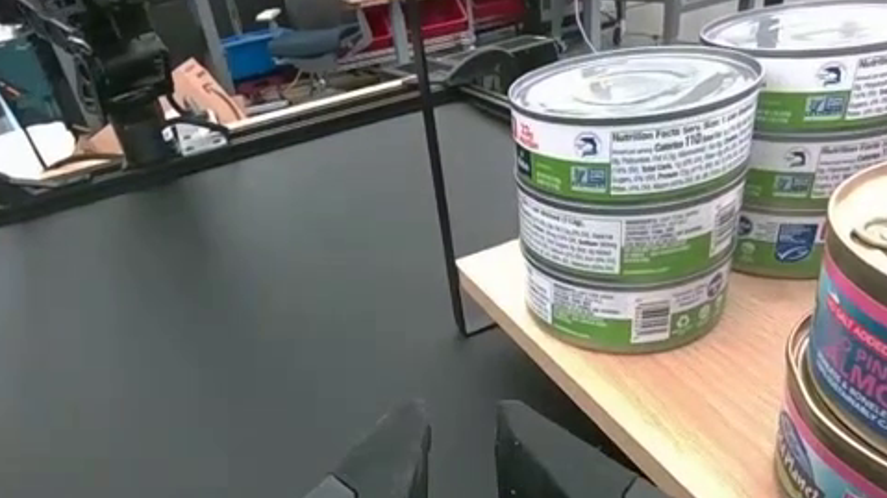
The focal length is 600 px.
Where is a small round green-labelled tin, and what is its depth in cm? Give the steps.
Location: (617, 319)
Endpoints: (528, 304), (722, 305)
Span in the image = sqrt((722 - 528)^2 + (305 - 304)^2) = 194 px
Real span: about 7.4 cm
Distance from the camera = focal length * real span / span in the image = 600 * 7.4 / 194 = 22.9 cm
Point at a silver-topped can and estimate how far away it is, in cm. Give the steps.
Location: (634, 115)
Endpoints: (513, 124), (752, 124)
Span in the image = 752 - 513 = 239 px
Real span: about 7.7 cm
Distance from the camera = focal length * real span / span in the image = 600 * 7.7 / 239 = 19.3 cm
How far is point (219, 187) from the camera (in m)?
0.605
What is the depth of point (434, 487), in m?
0.252
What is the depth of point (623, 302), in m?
0.218
